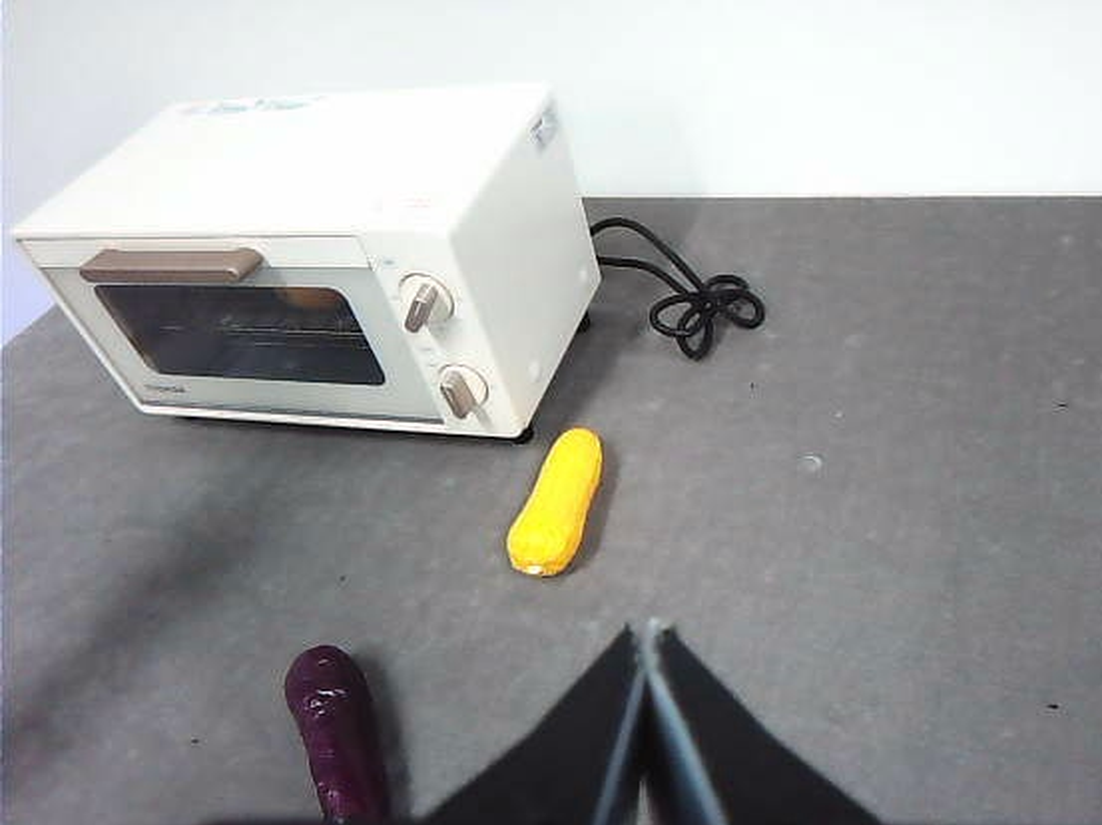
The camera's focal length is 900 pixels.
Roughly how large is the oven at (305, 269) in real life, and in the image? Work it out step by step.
Physical span ≈ 42.1 cm
Endpoints: (44, 277), (597, 261)
Span in the image = √((597 - 44)² + (277 - 261)²) = 553 px
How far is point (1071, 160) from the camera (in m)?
0.812
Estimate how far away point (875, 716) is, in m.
0.504
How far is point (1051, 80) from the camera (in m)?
0.765
